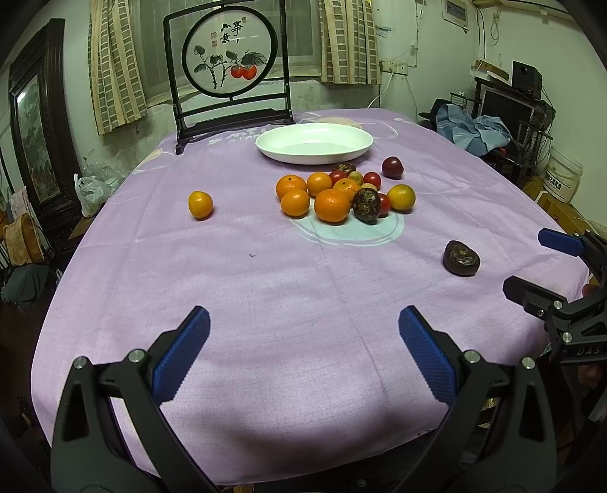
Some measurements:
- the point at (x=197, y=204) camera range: 11.6 inches.
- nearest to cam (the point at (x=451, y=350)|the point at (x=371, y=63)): The point at (x=451, y=350).
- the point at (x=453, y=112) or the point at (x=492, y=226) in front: The point at (x=492, y=226).
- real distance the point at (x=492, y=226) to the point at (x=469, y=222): 1.7 inches.
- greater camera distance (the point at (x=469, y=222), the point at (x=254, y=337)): The point at (x=469, y=222).
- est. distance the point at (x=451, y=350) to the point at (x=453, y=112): 55.9 inches.
